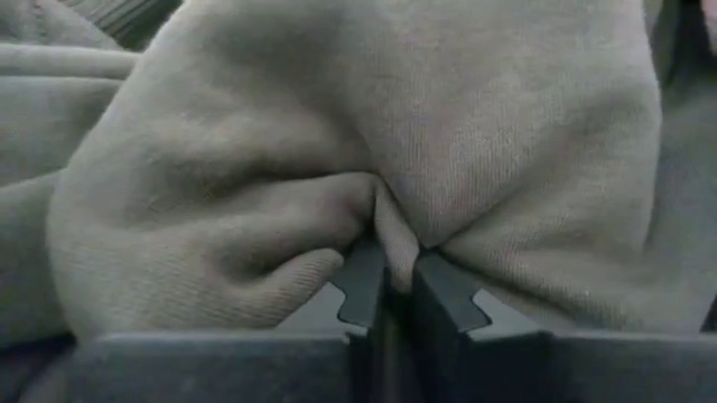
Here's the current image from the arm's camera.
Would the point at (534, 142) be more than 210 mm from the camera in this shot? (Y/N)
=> N
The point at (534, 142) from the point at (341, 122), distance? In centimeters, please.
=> about 4.9 cm
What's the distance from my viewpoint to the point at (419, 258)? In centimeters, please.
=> about 9.0 cm
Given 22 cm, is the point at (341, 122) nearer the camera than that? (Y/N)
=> Y
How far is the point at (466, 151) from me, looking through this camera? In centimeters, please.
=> about 8.8 cm
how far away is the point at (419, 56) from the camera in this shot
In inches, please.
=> about 3.6 in
